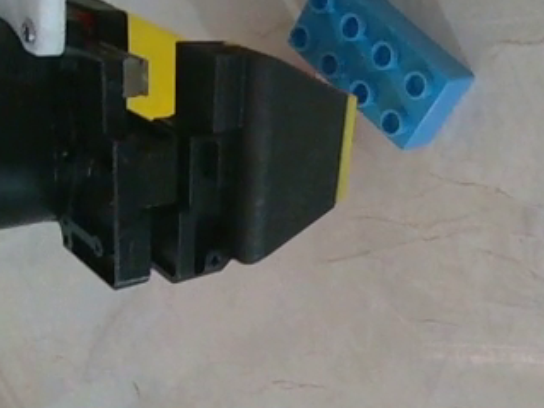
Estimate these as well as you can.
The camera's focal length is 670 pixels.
**Question:** Where along the depth axis is the spot at (33, 383), counting from the camera in inches? Just the number.
**Answer:** 19.7

**Question:** Q: distance between the spot at (338, 357) and the spot at (33, 383) in inches? Just the number.
**Answer:** 11.4

**Question:** Determine the distance from the spot at (167, 332) to the spot at (108, 402). Use inches. Just the number.
**Answer:** 3.7

**Question:** Could you estimate how far the spot at (522, 94) is from the camera in inches? Just the number.
**Answer:** 8.7

**Question:** How much farther than the spot at (520, 180) is the spot at (99, 402) from the camera in inches? Just the number.
**Answer:** 8.7

**Question:** How far away does the spot at (108, 402) sit from the point where this was shot in inches? Just the number.
**Answer:** 17.4

**Question:** What depth does the camera see the spot at (167, 332) at in inches? Just the number.
**Answer:** 15.0

